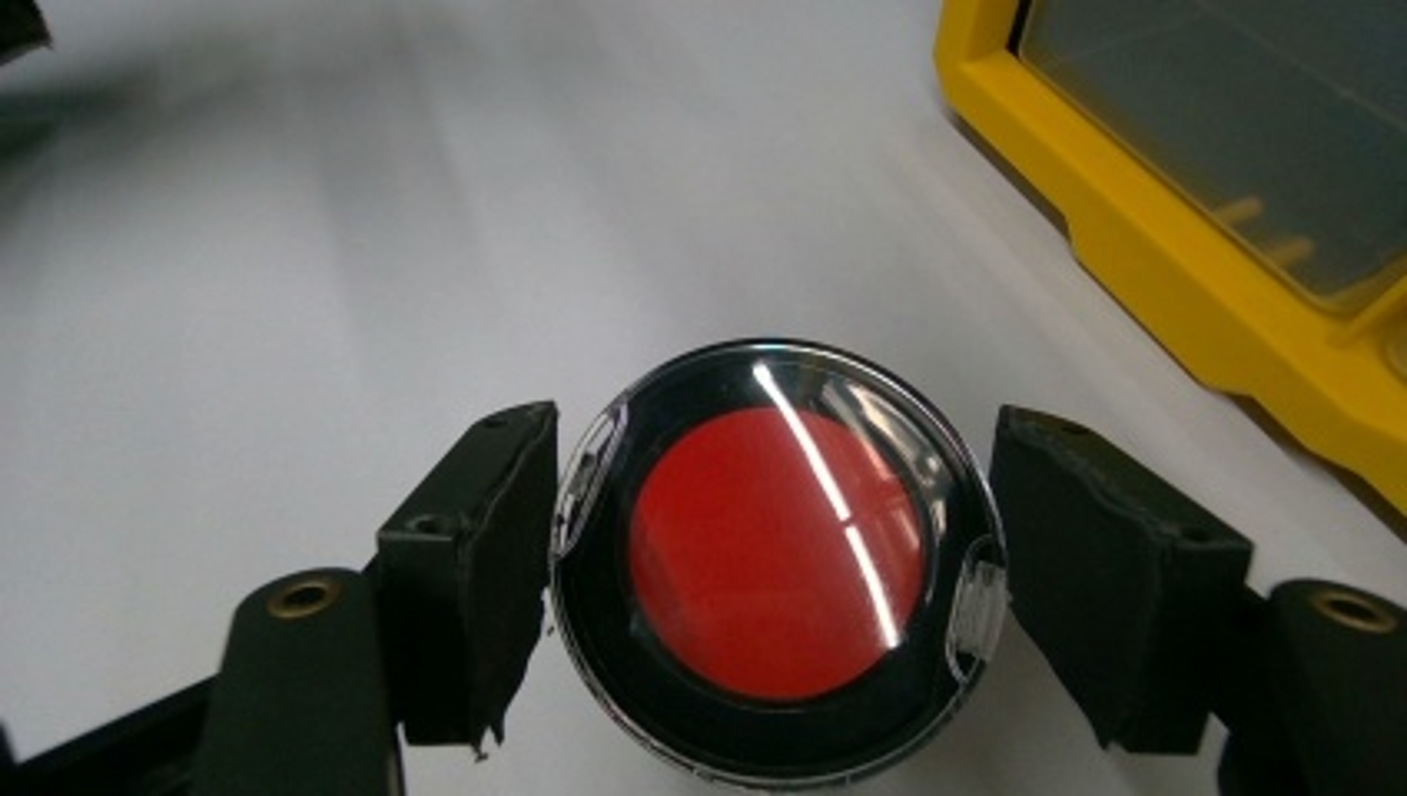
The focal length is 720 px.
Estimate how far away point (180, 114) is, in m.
0.274
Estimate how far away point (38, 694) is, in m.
0.157
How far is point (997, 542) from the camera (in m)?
0.082
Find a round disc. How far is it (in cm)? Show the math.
Position in the image: (774, 555)
Endpoints: (552, 565), (1000, 565)
Apparent size = 1000 − 552 = 448 px
Physical size ≈ 5.1 cm
Depth = focal length × physical size / apparent size = 720 × 5.1 / 448 = 8.2 cm
